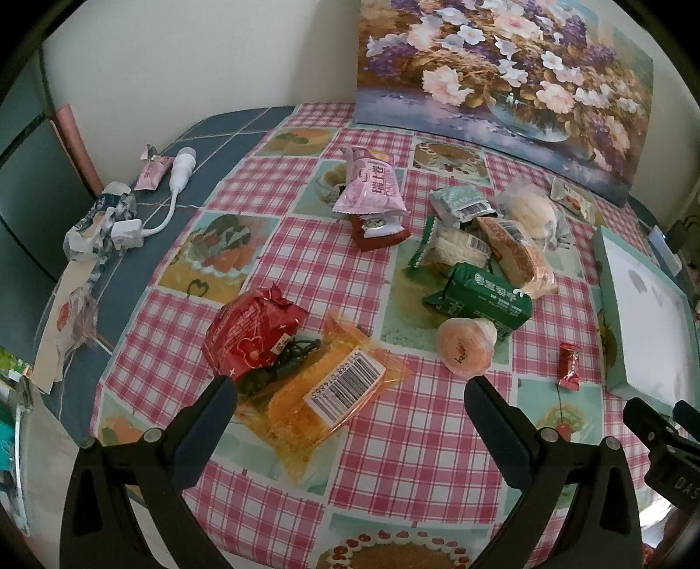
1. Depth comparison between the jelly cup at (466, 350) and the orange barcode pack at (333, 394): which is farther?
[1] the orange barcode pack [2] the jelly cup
2
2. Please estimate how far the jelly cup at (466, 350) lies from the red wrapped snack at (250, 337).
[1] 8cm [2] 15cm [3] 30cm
2
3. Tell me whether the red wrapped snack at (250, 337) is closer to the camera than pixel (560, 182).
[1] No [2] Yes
2
